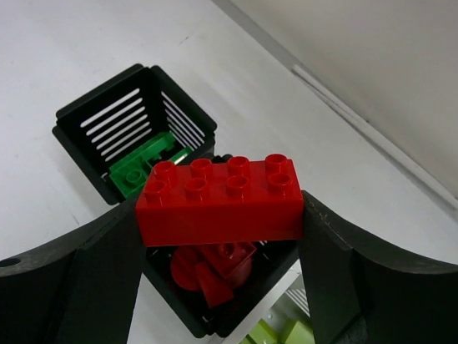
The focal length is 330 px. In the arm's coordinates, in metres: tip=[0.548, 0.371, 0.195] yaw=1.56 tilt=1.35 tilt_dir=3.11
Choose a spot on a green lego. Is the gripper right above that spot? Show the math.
Green lego: pixel (296, 337)
Where the gripper would land: (222, 198)
Gap right in the image ≈ 0.067 m
Gap up in the image ≈ -0.060 m
Image right, in the arm's axes = (cos(yaw), sin(yaw)) = (cos(1.56), sin(1.56)) = (0.011, 1.000)
Image up, in the arm's axes = (-sin(yaw), cos(yaw)) = (-1.000, 0.011)
Move = gap right × image right + gap up × image up = 0.067 × (0.011, 1.000) + (-0.060) × (-1.000, 0.011) = (0.061, 0.066) m
New position = tip + move = (0.548, 0.371) + (0.061, 0.066) = (0.609, 0.437) m
Distance to move = √(0.061² + 0.066²) = 0.090 m
Lined up (within 0.02 m)? 0.090 ≥ 0.02, so no
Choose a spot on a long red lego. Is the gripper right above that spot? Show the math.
Long red lego: pixel (203, 201)
Where the gripper would land: (222, 198)
Gap right in the image ≈ -0.009 m
Gap up in the image ≈ -0.009 m
Image right, in the arm's axes = (cos(yaw), sin(yaw)) = (cos(1.56), sin(1.56)) = (0.011, 1.000)
Image up, in the arm's axes = (-sin(yaw), cos(yaw)) = (-1.000, 0.011)
Move = gap right × image right + gap up × image up = -0.009 × (0.011, 1.000) + (-0.009) × (-1.000, 0.011) = (0.009, -0.009) m
New position = tip + move = (0.548, 0.371) + (0.009, -0.009) = (0.557, 0.362) m
Distance to move = √(0.009² + (-0.009)²) = 0.013 m
Lined up (within 0.02 m)? 0.013 < 0.02, so yes
